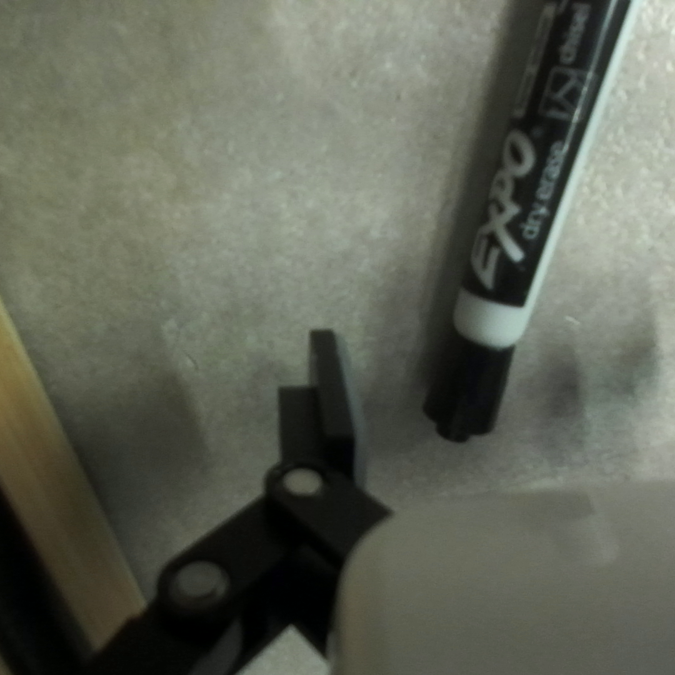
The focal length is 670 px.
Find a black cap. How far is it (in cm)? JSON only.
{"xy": [472, 378], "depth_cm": 16.0}
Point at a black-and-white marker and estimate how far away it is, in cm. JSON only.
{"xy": [584, 27], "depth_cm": 13.0}
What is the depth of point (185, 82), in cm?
15.3
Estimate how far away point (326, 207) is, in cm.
16.2
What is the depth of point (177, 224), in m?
0.166
